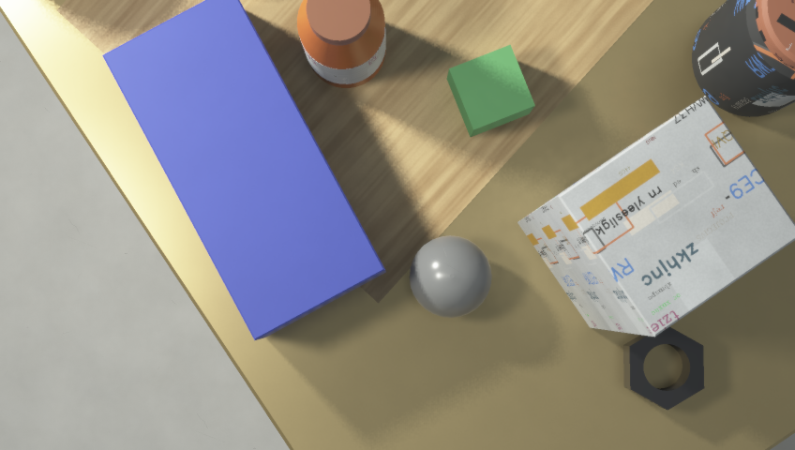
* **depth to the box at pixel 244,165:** 71.2 centimeters.
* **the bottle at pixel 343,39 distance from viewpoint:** 66.7 centimeters.
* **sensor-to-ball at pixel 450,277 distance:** 72.5 centimeters.
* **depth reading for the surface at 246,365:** 76.5 centimeters.
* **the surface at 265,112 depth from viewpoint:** 71.3 centimeters.
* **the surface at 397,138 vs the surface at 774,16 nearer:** The surface at 774,16.
